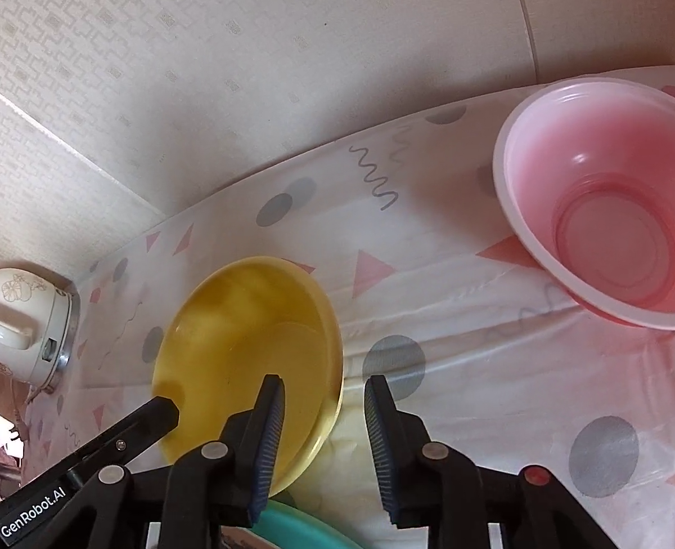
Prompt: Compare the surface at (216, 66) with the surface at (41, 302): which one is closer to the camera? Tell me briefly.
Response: The closer one is the surface at (216, 66).

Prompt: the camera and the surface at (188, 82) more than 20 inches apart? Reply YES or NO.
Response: NO

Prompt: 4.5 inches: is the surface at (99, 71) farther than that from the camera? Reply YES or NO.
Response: YES

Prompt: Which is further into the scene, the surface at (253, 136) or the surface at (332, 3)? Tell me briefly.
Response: The surface at (253, 136).

